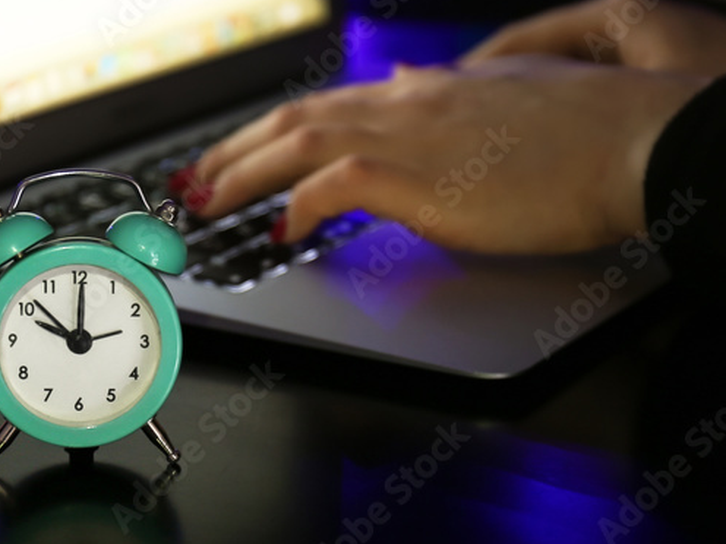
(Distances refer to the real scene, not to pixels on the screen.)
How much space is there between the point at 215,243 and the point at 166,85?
26 centimetres

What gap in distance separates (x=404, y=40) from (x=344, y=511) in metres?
0.93

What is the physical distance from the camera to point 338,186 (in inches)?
31.9

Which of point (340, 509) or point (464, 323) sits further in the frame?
point (464, 323)

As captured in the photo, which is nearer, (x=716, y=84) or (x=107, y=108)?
(x=716, y=84)

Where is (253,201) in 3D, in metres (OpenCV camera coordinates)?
(-0.07, -0.05, 0.91)

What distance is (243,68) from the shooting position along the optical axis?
1157mm

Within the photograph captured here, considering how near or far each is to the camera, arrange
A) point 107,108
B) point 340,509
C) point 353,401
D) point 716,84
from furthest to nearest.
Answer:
point 107,108, point 716,84, point 353,401, point 340,509

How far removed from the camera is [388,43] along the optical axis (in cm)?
142

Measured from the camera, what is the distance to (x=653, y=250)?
85cm

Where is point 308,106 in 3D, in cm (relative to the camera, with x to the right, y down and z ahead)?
(-4, -11, 92)

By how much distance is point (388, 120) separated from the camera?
90 centimetres

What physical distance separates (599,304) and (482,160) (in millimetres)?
128

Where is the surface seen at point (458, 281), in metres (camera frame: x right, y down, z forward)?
(0.05, 0.01, 0.79)

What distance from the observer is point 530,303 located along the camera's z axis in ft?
2.49

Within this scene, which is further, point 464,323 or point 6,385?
point 464,323

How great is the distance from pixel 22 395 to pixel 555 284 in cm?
32

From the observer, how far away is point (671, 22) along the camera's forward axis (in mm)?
1090

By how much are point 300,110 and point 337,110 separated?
0.03 metres

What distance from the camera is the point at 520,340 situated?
2.32ft

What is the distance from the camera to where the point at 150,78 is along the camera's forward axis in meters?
1.04

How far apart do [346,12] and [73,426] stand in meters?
0.79

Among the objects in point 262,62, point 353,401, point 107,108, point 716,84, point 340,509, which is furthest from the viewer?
point 262,62
